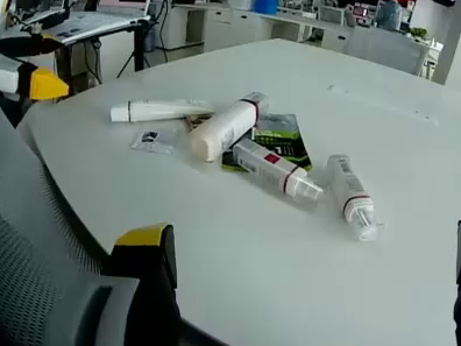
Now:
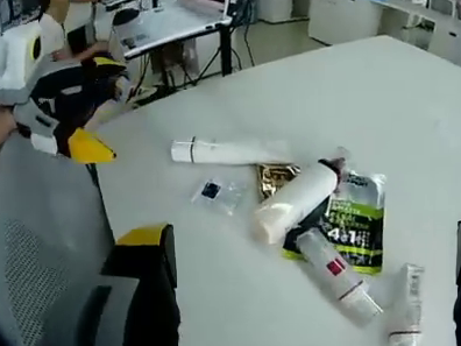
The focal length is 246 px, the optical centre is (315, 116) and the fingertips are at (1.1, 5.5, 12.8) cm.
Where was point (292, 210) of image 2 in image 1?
[226, 126]
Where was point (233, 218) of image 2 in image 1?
[173, 153]
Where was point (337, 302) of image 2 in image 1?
[281, 195]
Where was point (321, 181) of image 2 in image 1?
[245, 110]
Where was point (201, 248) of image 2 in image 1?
[149, 177]
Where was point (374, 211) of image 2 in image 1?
[292, 134]
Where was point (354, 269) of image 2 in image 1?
[288, 162]
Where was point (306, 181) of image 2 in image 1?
[232, 110]
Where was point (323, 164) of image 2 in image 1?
[243, 101]
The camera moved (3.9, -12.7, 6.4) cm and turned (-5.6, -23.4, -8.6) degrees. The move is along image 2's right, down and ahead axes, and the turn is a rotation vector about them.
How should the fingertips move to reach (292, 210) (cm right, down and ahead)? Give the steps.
Match in image 1: (226, 126)
Lens distortion: small
Without the rotation = (226, 126) rotated by (5.6, 23.4, 8.6) degrees = (331, 96)
Shift in y = 96 - 210 = -114 px
Pixels from centre = 96 - 116 = -20 px
Depth = (focal length * move down - pixels from centre * move ahead) / shift = (246 * (-12.7) - (-20) * 6.4) / (-114) = (-3124.2 - (-128)) / (-114) = -2996.2 / (-114) = 26.3 cm
Right of the camera: about -2.6 cm
Down from the camera: about 10.5 cm
From the fingertips = (right, down, depth) - fingertips = (-2.6, 10.5, 26.3) - (1.1, 5.5, 12.8) = (-3.7, 5.0, 13.5) cm
Is that point where the fingertips would close? no
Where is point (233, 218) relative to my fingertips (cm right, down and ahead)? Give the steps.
Match in image 1: (173, 153)
Lens distortion: too large to triangulate
Depth by eye: about 27.0 cm
Right of the camera: about -10.0 cm
Down from the camera: about 12.4 cm
From the fingertips = (right, down, depth) - fingertips = (-10.0, 12.4, 27.0) - (1.1, 5.5, 12.8) = (-11.1, 6.9, 14.2) cm
Is that point where the fingertips would close? no
